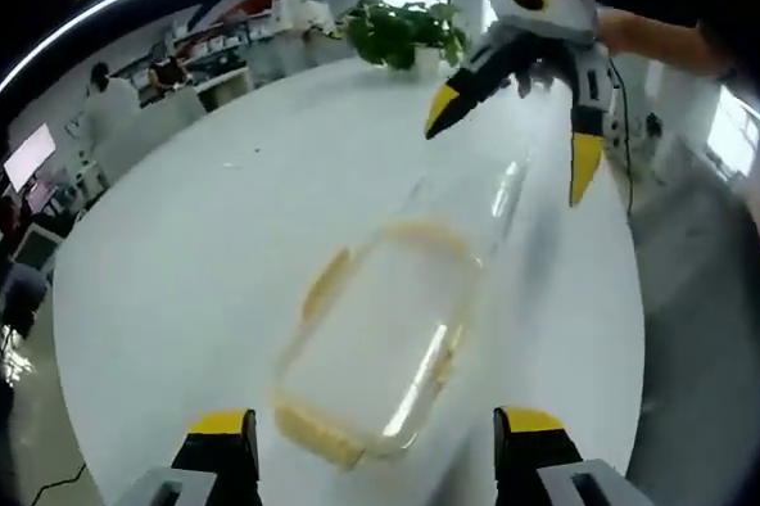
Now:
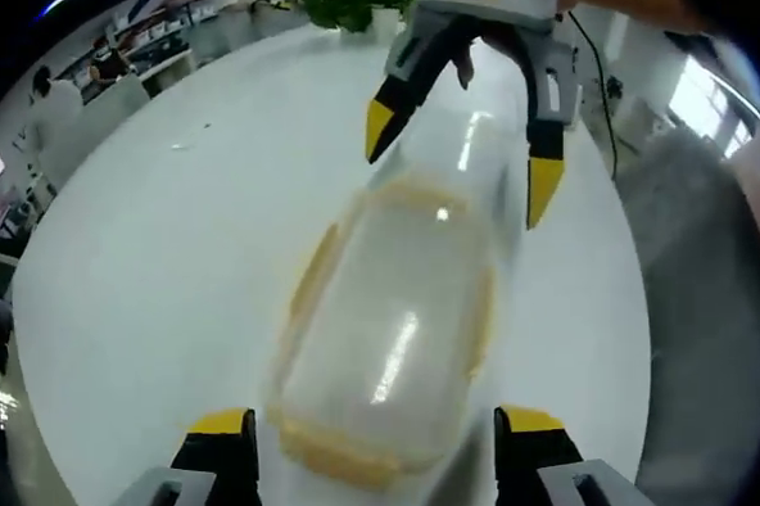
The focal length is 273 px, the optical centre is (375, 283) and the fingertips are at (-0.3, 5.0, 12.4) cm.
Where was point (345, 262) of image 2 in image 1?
[354, 286]
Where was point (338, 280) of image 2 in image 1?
[345, 300]
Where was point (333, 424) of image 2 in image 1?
[319, 405]
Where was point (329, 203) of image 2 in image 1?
[357, 228]
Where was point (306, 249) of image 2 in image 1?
[323, 270]
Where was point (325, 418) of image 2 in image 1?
[314, 400]
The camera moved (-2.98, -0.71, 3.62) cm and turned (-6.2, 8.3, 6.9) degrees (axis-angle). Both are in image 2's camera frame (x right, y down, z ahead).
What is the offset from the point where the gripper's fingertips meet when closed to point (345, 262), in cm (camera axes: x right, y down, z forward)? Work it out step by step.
Match in image 1: (354, 286)
Lens distortion: small
With the camera's turn undone = (354, 286) rotated by (6.2, -8.3, -6.9) degrees = (312, 261)
Shift in x = 312 - 345 = -33 px
Pixels from centre = 312 - 375 = -63 px
Depth = (focal length * move right - pixels from centre * move ahead) / shift = (273 * (-2.98) - (-63) * 3.62) / (-33) = (-813.54 - (-228.06)) / (-33) = -585.48 / (-33) = 17.7 cm
Right of the camera = (x - centre x) * depth / focal length = (345 - 375) * 17.7 / 273 = -1.9 cm
Down from the camera = (y - centre y) * depth / focal length = (262 - 283) * 17.7 / 273 = -1.4 cm
From the fingertips = (right, down, depth) - fingertips = (-1.9, -1.4, 17.7) - (-0.3, 5.0, 12.4) = (-1.6, -6.4, 5.3) cm
Between the fingers? no
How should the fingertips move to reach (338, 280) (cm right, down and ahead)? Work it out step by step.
Match in image 1: (345, 300)
Lens distortion: small
With the camera's turn undone = (345, 300) rotated by (6.2, -8.3, -6.9) degrees = (305, 277)
Shift in x = 305 - 338 = -33 px
Pixels from centre = 305 - 375 = -70 px
Depth = (focal length * move right - pixels from centre * move ahead) / shift = (273 * (-2.98) - (-70) * 3.62) / (-33) = (-813.54 - (-253.4)) / (-33) = -560.14 / (-33) = 17.0 cm
Right of the camera = (x - centre x) * depth / focal length = (338 - 375) * 17.0 / 273 = -2.3 cm
Down from the camera = (y - centre y) * depth / focal length = (280 - 283) * 17.0 / 273 = -0.2 cm
From the fingertips = (right, down, depth) - fingertips = (-2.3, -0.2, 17.0) - (-0.3, 5.0, 12.4) = (-2.0, -5.2, 4.6) cm
Between the fingers? no
